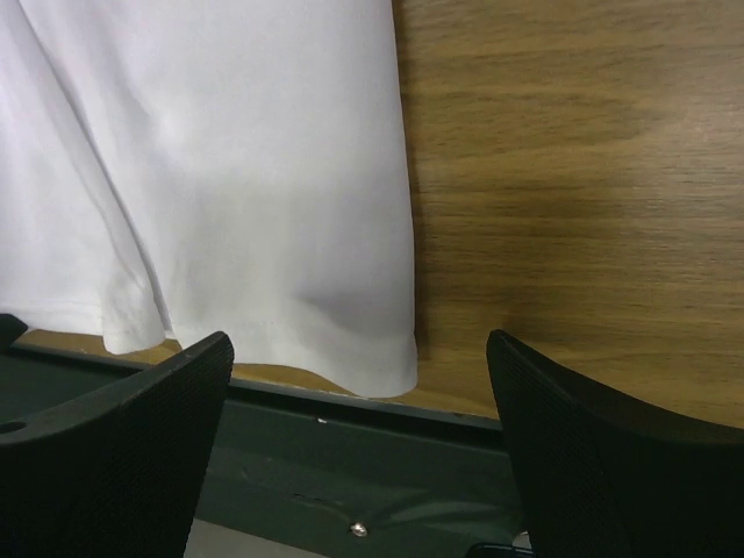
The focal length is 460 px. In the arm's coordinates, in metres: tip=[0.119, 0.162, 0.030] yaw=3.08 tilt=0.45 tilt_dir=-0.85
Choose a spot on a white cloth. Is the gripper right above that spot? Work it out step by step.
White cloth: at (205, 179)
Where the gripper would land: (367, 322)
Offset right in the image ≈ -0.058 m
Offset up in the image ≈ 0.044 m
Image right, in the arm's axes = (cos(yaw), sin(yaw)) = (cos(3.08), sin(3.08)) = (-0.998, 0.062)
Image up, in the arm's axes = (-sin(yaw), cos(yaw)) = (-0.062, -0.998)
Move = offset right * image right + offset up * image up = -0.058 * (-0.998, 0.062) + 0.044 * (-0.062, -0.998) = (0.055, -0.048) m
Goal = tip + move = (0.119, 0.162) + (0.055, -0.048) = (0.174, 0.114) m
Length of the move = sqrt(0.055^2 + (-0.048)^2) = 0.073 m
Lined up (within 0.02 m)? 0.073 >= 0.02, so no
